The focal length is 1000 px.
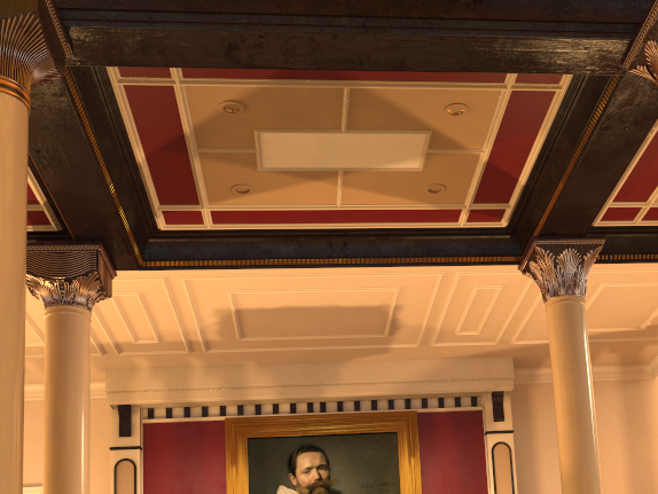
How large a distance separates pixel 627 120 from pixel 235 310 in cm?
546

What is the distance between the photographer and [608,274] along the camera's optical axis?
35.4 ft

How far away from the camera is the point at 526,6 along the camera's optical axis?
6.32 m

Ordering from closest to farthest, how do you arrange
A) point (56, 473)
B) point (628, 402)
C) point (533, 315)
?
point (56, 473)
point (533, 315)
point (628, 402)

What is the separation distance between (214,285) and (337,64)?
15.2ft

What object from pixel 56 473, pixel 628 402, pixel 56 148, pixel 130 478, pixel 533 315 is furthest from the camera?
pixel 628 402

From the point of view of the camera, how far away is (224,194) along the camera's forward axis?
8691mm

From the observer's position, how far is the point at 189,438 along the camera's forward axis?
13.1 metres

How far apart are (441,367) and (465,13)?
755 cm

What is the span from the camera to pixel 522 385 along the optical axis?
13.8m

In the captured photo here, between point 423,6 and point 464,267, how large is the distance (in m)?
4.58

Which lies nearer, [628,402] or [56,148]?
[56,148]

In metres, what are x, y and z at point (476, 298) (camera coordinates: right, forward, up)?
(1.64, 11.31, -0.55)

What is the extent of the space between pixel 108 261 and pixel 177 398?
14.4 ft

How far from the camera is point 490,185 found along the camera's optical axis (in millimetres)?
8639

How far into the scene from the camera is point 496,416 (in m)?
13.2

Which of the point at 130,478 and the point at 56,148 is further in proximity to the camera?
the point at 130,478

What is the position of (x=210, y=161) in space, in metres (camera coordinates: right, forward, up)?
(-0.91, 8.20, 0.62)

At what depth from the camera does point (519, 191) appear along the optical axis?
28.5 ft

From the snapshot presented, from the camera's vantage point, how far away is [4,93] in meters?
5.73

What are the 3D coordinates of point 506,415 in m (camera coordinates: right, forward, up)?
(2.39, 13.26, -2.22)

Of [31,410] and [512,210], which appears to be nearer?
[512,210]

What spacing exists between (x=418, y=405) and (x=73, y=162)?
7.10 metres
